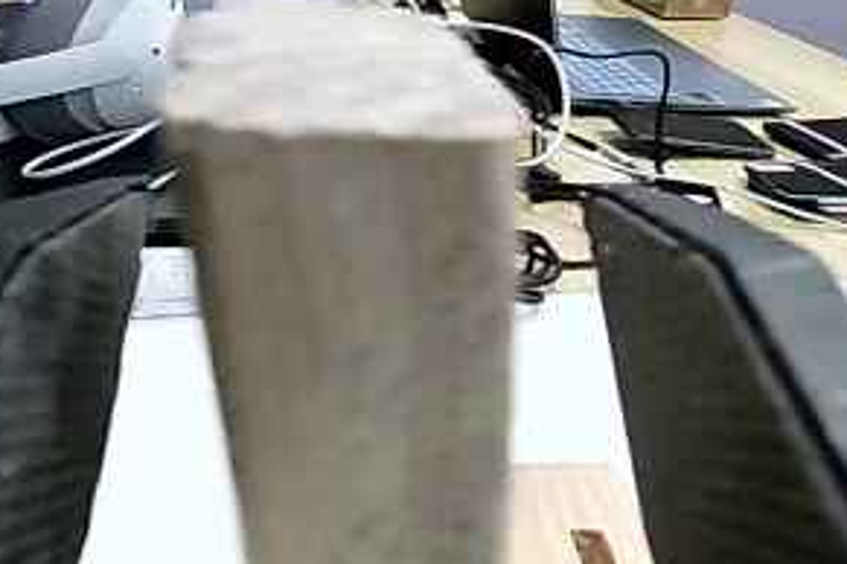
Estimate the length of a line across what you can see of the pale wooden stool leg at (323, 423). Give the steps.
Real size ≈ 3.1 cm
Edge pixels: (222, 423), (510, 423)
Size in the image = 510 - 222 = 288 px
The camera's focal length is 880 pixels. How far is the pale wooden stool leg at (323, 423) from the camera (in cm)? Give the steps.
Depth = focal length · real size / size in the image = 880 · 3.1 / 288 = 9.5 cm
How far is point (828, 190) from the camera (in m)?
0.705
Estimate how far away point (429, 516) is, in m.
0.098
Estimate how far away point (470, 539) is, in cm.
10.0
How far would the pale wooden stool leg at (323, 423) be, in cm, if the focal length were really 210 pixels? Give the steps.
Depth = focal length · real size / size in the image = 210 · 3.1 / 288 = 2.3 cm
